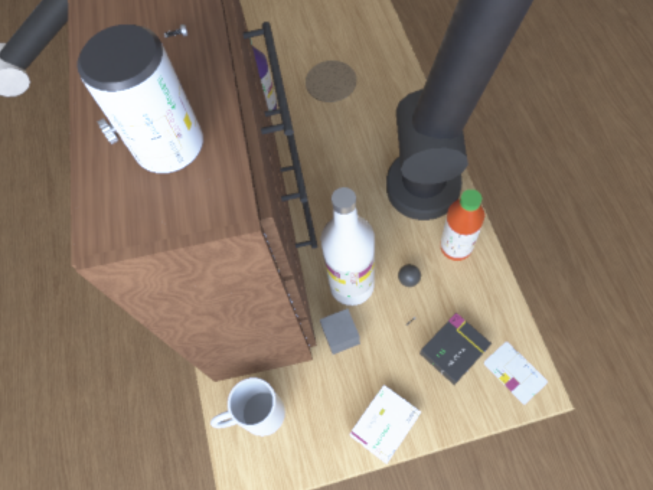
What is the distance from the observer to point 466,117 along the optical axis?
2.658ft

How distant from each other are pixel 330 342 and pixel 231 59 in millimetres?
469

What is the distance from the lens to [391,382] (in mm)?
911

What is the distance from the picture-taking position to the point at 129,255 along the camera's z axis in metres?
0.501

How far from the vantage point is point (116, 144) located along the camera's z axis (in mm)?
552

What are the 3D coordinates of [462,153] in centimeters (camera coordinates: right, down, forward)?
(20.2, -13.6, 85.1)

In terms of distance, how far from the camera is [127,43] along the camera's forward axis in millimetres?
440

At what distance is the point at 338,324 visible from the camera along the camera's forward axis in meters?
0.907

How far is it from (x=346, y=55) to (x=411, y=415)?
2.424 ft

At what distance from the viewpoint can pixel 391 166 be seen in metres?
1.038

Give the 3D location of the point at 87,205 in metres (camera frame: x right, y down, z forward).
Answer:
(-0.217, -0.036, 0.526)

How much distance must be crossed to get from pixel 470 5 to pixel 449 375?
20.77 inches

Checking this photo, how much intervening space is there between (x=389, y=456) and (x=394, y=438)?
0.025 m

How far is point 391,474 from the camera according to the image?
62.56 inches

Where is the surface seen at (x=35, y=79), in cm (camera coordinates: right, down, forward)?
(-115.2, -65.3, 229.2)

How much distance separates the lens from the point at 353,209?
72.2cm
